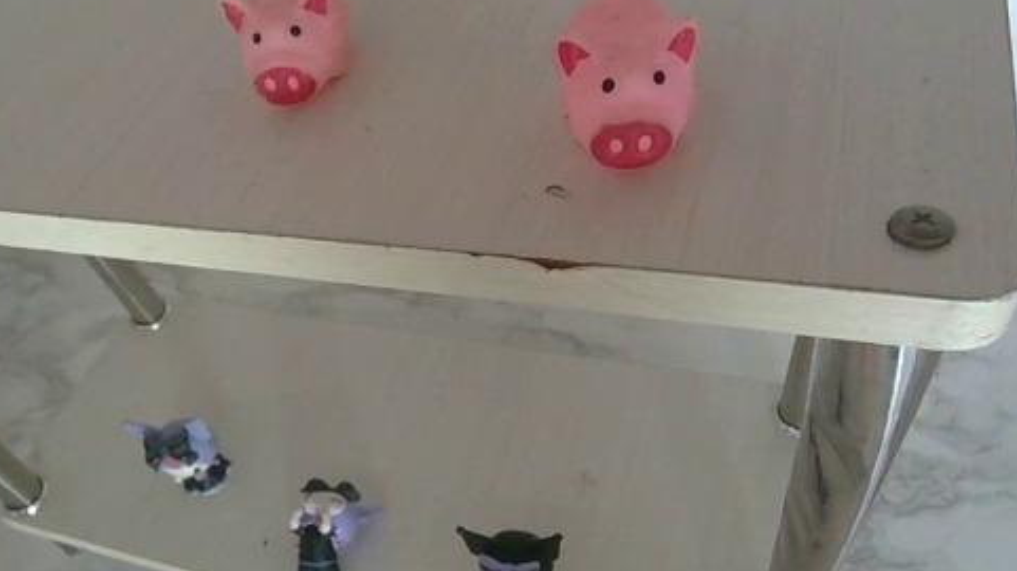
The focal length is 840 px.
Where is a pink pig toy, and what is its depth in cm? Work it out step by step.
Pixel: (626, 53)
Endpoints: (563, 72), (692, 81)
Size in the image = sqrt((692 - 563)^2 + (81 - 72)^2) = 129 px
True size ≈ 2.9 cm
Depth = focal length * true size / size in the image = 840 * 2.9 / 129 = 18.9 cm
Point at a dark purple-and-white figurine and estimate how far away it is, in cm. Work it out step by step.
Pixel: (330, 519)
Endpoints: (292, 517), (345, 547)
Size in the image = sqrt((345 - 292)^2 + (547 - 517)^2) = 61 px
True size ≈ 3.3 cm
Depth = focal length * true size / size in the image = 840 * 3.3 / 61 = 45.4 cm
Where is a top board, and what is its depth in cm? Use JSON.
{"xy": [15, 81], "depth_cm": 29.2}
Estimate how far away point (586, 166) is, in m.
0.202
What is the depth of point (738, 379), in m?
0.493
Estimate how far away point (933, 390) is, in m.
0.538
